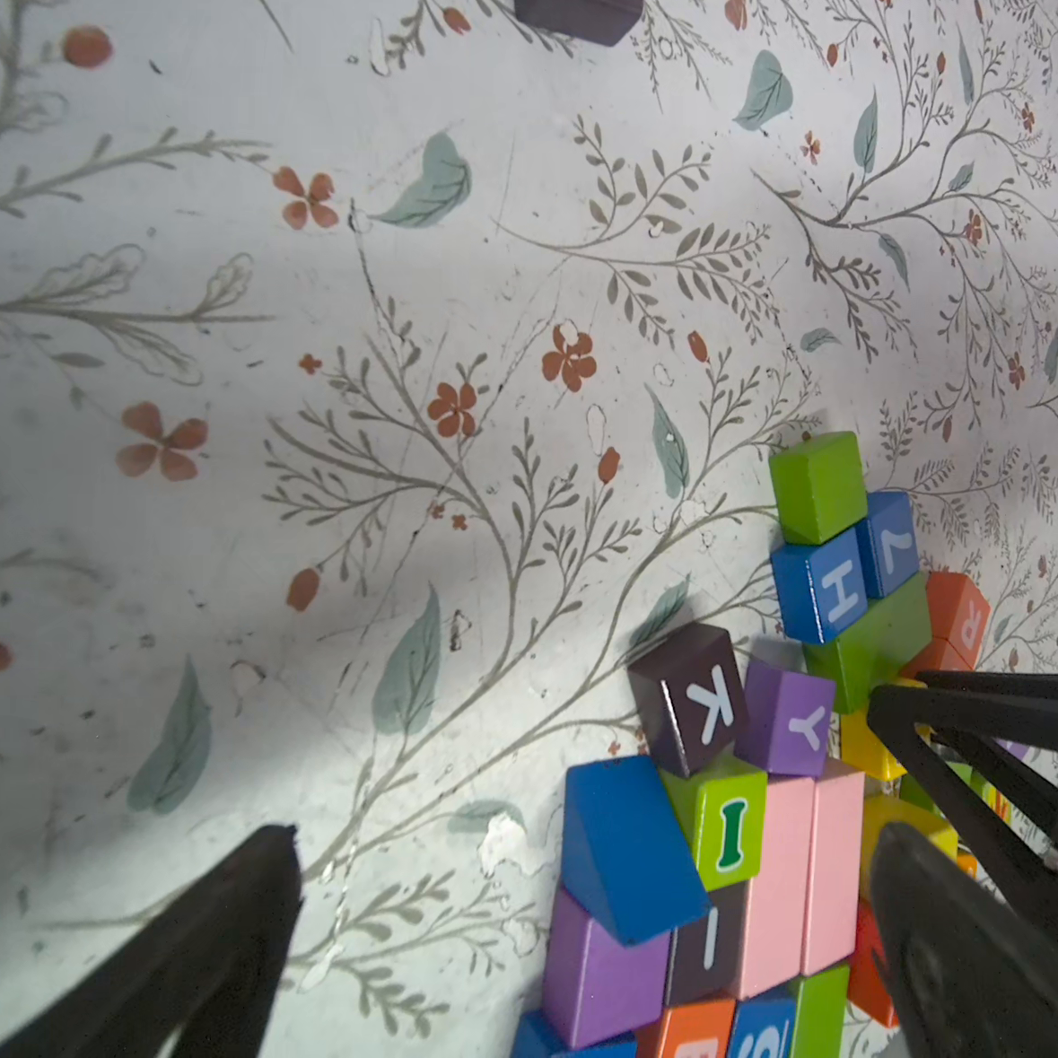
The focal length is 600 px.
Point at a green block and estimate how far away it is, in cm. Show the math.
Position in the image: (817, 491)
Opposite edges: (810, 439), (830, 538)
Size in the image = √((830 − 810)² + (538 − 439)²) = 101 px
Physical size ≈ 3.3 cm
Distance from the camera = focal length × physical size ÷ size in the image = 600 × 3.3 ÷ 101 = 19.6 cm
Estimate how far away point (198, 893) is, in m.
0.07
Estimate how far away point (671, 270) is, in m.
0.19
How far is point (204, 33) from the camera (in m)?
0.12
